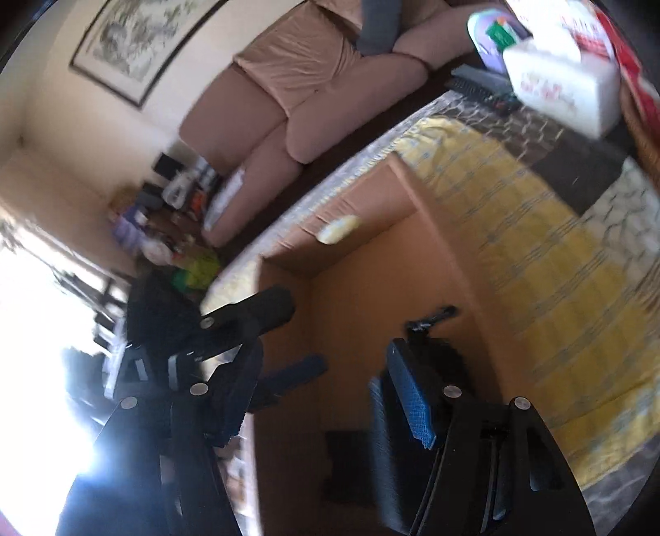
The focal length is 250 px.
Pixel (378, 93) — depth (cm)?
71 cm

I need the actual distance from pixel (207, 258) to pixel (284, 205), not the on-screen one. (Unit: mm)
620 mm

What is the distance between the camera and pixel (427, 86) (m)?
0.68 m

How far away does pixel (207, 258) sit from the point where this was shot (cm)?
135 cm

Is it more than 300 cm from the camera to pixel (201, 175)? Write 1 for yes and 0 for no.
0

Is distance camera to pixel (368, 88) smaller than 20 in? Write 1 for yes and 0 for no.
0

